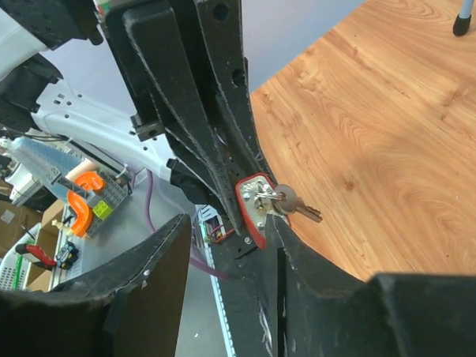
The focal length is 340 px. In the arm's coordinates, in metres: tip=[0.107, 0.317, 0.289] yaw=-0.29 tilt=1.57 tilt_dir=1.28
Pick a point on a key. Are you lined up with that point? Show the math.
Key: at (293, 204)
Going straight down, the gripper lands at: (398, 351)
Offset right in the image ≈ 0.024 m (measured parallel to the ground, though from here the point appears left of the landing spot)
Offset up in the image ≈ 0.013 m
Image right, in the arm's axes = (cos(yaw), sin(yaw)) = (cos(-0.29), sin(-0.29)) = (0.958, -0.286)
Image up, in the arm's axes = (-sin(yaw), cos(yaw)) = (0.286, 0.958)
Move = offset right * image right + offset up * image up = 0.024 * (0.958, -0.286) + 0.013 * (0.286, 0.958) = (0.027, 0.006) m
Target = tip + move = (0.107, 0.317) + (0.027, 0.006) = (0.134, 0.323) m
Distance to move = sqrt(0.027^2 + 0.006^2) = 0.028 m
Lined up (within 0.02 m)? 0.028 >= 0.02, so no
